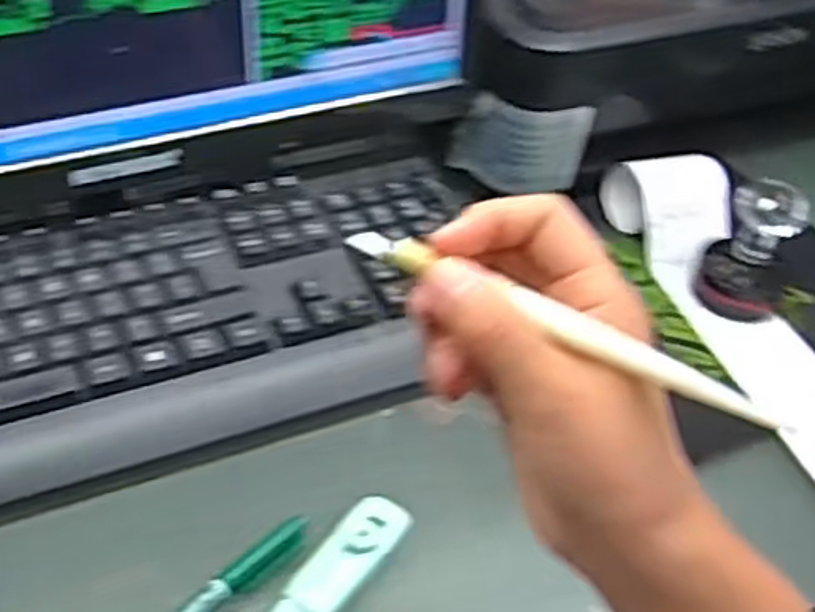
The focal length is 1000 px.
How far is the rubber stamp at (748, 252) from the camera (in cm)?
56.9
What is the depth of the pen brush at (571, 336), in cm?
32.0
